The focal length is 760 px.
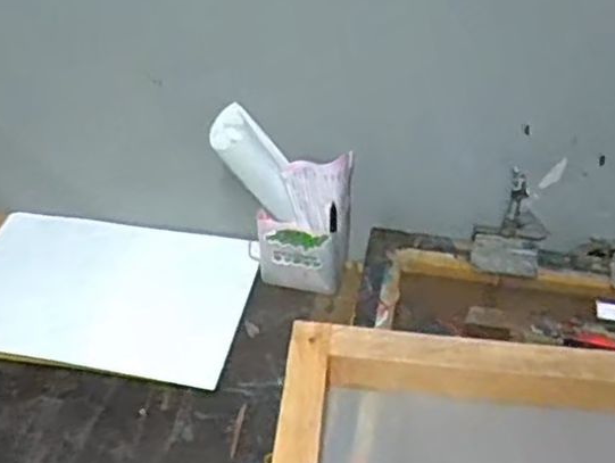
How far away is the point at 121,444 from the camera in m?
0.729

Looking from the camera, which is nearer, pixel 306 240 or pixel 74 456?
pixel 74 456

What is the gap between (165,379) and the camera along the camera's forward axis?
0.787m

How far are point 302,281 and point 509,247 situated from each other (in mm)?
253

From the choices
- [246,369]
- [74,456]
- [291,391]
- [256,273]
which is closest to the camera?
[291,391]

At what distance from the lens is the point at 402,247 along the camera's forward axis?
0.700 meters

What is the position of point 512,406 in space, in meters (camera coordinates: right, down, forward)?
(0.153, 0.131, 0.570)

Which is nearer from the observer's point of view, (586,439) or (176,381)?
(586,439)

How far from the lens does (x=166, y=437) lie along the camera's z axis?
73.8 cm

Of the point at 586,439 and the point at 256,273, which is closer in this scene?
the point at 586,439

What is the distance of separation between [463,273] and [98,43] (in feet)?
1.520

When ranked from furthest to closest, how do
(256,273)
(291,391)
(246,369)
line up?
(256,273)
(246,369)
(291,391)

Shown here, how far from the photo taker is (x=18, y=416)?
0.748 m

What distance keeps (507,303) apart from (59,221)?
562 millimetres

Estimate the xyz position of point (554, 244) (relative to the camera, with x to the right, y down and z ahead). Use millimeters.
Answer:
(266, 13, 820)

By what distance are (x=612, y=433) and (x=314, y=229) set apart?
1.207ft

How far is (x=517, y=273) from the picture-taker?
0.682 m

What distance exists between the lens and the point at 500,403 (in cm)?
57.1

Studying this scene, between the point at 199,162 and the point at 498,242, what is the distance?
0.364m

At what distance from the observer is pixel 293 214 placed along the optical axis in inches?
31.95

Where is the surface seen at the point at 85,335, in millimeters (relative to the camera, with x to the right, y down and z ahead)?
(-241, 112, 826)

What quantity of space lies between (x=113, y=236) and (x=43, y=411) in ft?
0.840

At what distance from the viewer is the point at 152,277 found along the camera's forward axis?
892 mm
